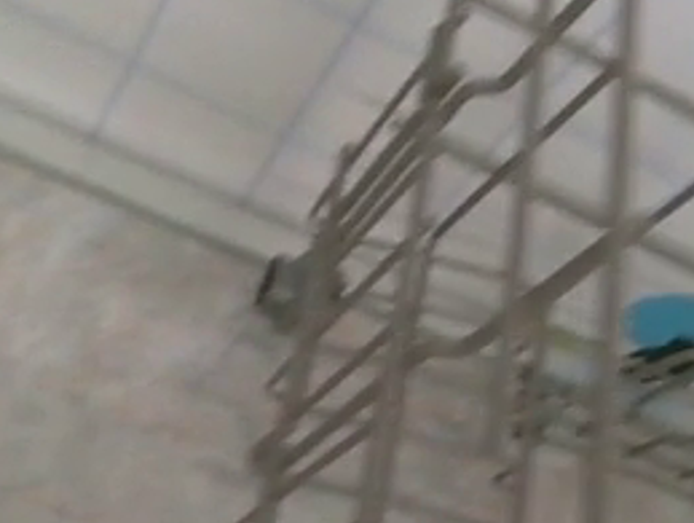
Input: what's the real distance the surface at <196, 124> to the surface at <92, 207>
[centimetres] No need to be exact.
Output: 6 centimetres
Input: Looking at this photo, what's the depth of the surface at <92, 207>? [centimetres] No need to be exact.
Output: 45 centimetres
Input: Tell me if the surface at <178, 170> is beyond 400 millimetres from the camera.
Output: Yes
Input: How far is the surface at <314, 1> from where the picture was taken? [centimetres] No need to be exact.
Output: 41 centimetres
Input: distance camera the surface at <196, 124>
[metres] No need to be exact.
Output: 0.47 metres
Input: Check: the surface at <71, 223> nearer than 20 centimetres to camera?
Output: No
